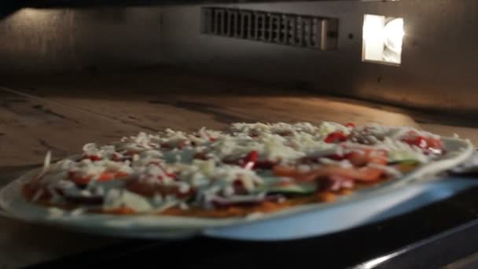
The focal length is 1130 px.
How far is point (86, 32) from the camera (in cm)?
150.6
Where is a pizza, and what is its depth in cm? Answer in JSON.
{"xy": [231, 169], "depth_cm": 69.6}
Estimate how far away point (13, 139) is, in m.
1.031
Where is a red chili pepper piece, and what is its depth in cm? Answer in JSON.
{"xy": [424, 142], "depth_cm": 78.4}
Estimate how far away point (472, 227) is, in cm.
77.8
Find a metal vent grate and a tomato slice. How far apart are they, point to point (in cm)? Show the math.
Metal vent grate: pixel (270, 27), depth ≈ 140.9 cm
Tomato slice: pixel (331, 172), depth ≈ 69.3 cm
Gap across the image ≈ 15.7 cm
Depth gap = 140.9 - 69.3 = 71.6 cm
Straight-line distance = sqrt(gap across the image^2 + depth gap^2) = sqrt(15.7^2 + 71.6^2) = 73.3 cm
